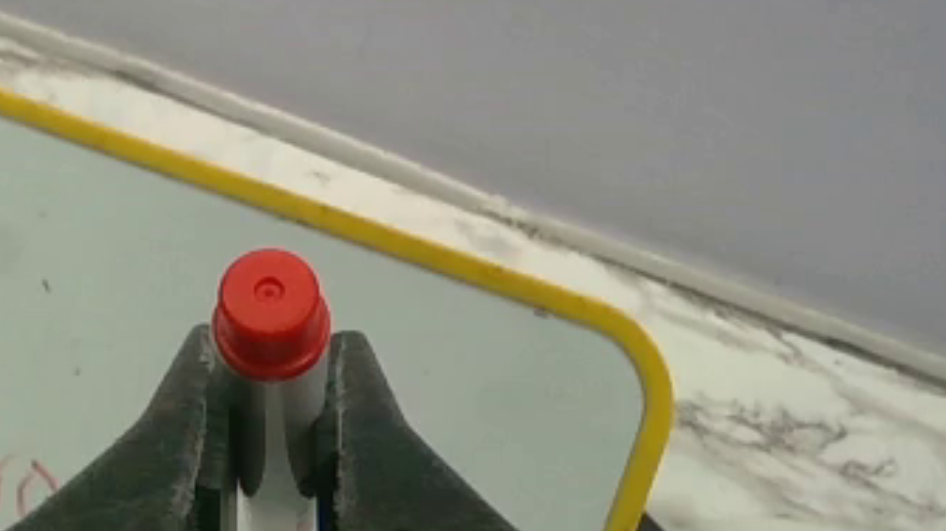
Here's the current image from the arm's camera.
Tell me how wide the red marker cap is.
Around 11 mm
